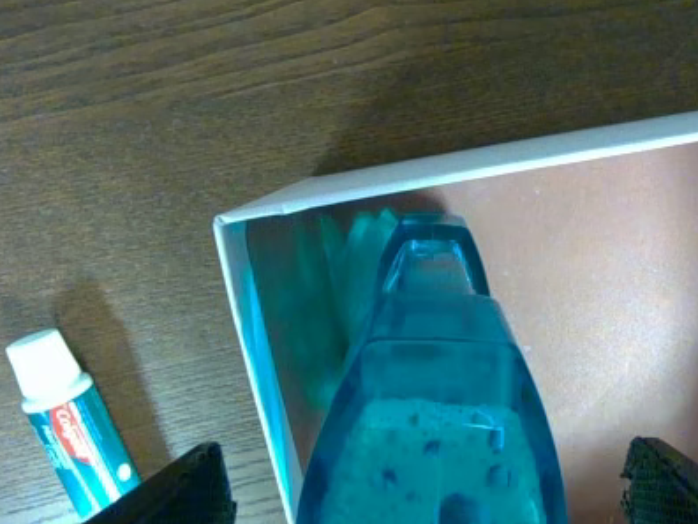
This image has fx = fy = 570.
<question>Looking at this frame, how far are the fingertips from the bottle located at (64, 406)? (in millimetres)</question>
<answer>I'd put it at 158 millimeters.</answer>
